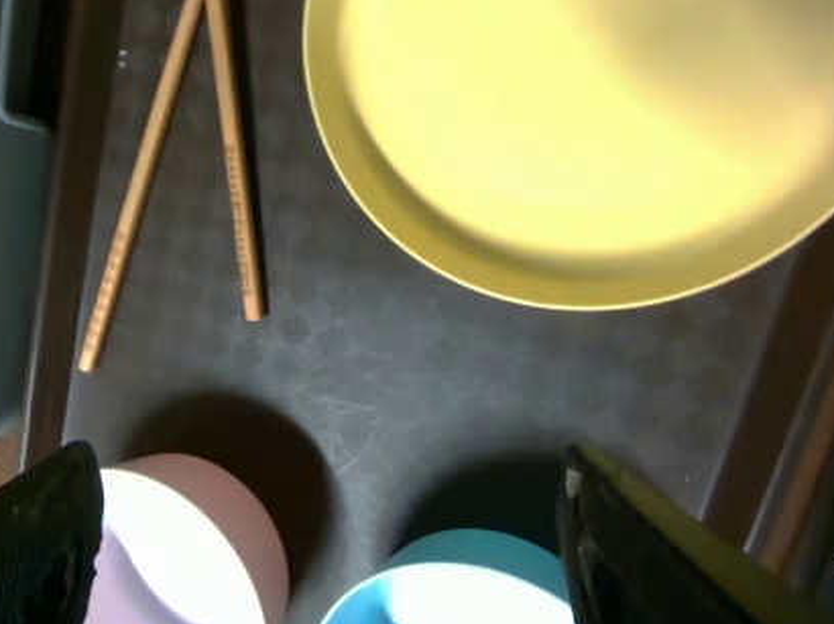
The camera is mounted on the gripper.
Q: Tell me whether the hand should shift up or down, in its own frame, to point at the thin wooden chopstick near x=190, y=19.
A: For pointing at the thin wooden chopstick near x=190, y=19, the required vertical shift in the end effector's frame is up.
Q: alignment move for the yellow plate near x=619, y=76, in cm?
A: Adjust 10 centimeters to the right and 4 centimeters up.
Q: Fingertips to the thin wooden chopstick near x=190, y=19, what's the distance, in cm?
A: Around 23 centimeters to the thin wooden chopstick near x=190, y=19.
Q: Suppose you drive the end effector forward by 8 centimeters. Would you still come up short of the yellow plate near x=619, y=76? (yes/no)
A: yes
